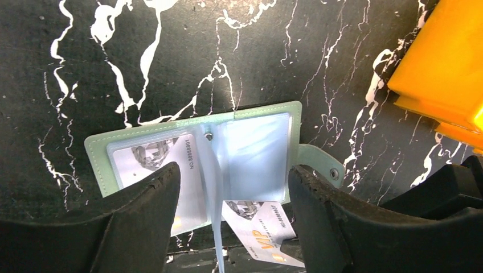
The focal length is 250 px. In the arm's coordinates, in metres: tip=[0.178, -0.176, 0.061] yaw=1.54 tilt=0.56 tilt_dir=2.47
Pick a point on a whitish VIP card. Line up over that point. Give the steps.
Whitish VIP card: pixel (257, 220)
Going straight down, the gripper lands at: (214, 141)
Offset right in the image ≈ 0.021 m
Offset up in the image ≈ -0.052 m
Image right, in the arm's axes = (cos(yaw), sin(yaw)) = (cos(1.54), sin(1.54)) = (0.031, 1.000)
Image up, in the arm's axes = (-sin(yaw), cos(yaw)) = (-1.000, 0.031)
Move = offset right × image right + offset up × image up = 0.021 × (0.031, 1.000) + (-0.052) × (-1.000, 0.031) = (0.053, 0.019) m
Target = tip + move = (0.178, -0.176) + (0.053, 0.019) = (0.231, -0.157) m
Distance to move = √(0.053² + 0.019²) = 0.056 m
Already lined up (within 0.02 m)? 0.056 ≥ 0.02, so no
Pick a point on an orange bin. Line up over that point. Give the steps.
Orange bin: pixel (437, 79)
Going straight down, the gripper lands at: (214, 141)
Offset right in the image ≈ 0.169 m
Offset up in the image ≈ 0.042 m
Image right, in the arm's axes = (cos(yaw), sin(yaw)) = (cos(1.54), sin(1.54)) = (0.031, 1.000)
Image up, in the arm's axes = (-sin(yaw), cos(yaw)) = (-1.000, 0.031)
Move = offset right × image right + offset up × image up = 0.169 × (0.031, 1.000) + 0.042 × (-1.000, 0.031) = (-0.037, 0.170) m
Target = tip + move = (0.178, -0.176) + (-0.037, 0.170) = (0.141, -0.006) m
Distance to move = √((-0.037)² + 0.170²) = 0.174 m
Already lined up (within 0.02 m)? 0.174 ≥ 0.02, so no
